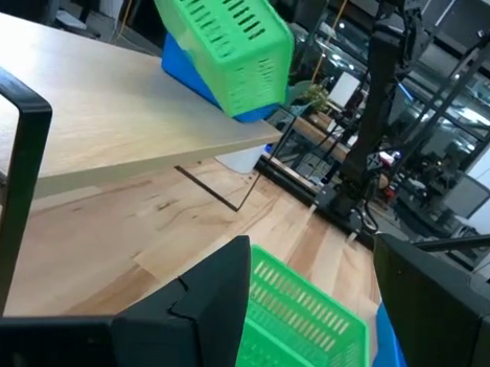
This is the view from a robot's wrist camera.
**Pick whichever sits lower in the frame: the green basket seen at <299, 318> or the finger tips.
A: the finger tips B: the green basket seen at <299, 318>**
B

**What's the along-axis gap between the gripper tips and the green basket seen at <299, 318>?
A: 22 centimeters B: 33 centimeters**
A

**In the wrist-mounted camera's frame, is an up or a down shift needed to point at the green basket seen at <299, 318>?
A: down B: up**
A

